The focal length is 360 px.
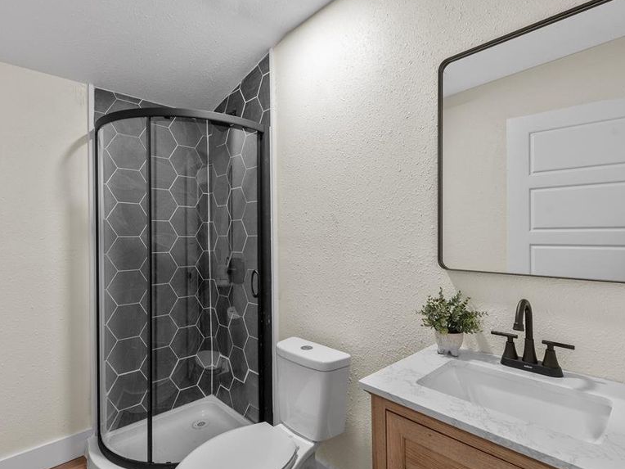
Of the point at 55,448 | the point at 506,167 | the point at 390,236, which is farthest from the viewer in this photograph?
the point at 55,448

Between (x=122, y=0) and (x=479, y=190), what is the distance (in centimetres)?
179

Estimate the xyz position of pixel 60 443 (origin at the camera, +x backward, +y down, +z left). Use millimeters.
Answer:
(-2148, 1235, 1495)

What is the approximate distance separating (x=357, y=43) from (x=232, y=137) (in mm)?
784

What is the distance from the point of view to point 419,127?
142 cm

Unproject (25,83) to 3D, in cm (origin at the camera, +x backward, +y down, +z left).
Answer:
(-207, -86, 164)

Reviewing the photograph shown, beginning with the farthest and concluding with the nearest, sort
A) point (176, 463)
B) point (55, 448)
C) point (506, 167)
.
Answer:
point (55, 448)
point (176, 463)
point (506, 167)

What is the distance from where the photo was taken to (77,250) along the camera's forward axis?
224 cm

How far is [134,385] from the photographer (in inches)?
74.6

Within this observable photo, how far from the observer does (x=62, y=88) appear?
2.19 m

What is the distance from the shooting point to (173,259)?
6.09 feet

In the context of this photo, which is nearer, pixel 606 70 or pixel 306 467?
pixel 606 70

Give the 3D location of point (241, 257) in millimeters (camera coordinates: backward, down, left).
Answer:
(-1975, 124, 387)

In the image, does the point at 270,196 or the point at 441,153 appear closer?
the point at 441,153

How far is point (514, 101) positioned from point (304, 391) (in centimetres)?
138

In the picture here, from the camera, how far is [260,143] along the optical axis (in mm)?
2096

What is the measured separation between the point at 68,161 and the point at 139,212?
770 millimetres

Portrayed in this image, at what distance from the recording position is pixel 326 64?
1807 millimetres

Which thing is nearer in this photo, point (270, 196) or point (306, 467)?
point (306, 467)

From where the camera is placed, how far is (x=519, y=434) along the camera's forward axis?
77 cm

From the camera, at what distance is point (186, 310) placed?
187cm

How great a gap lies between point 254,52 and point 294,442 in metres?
2.08

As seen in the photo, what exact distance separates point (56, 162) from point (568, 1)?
2568mm
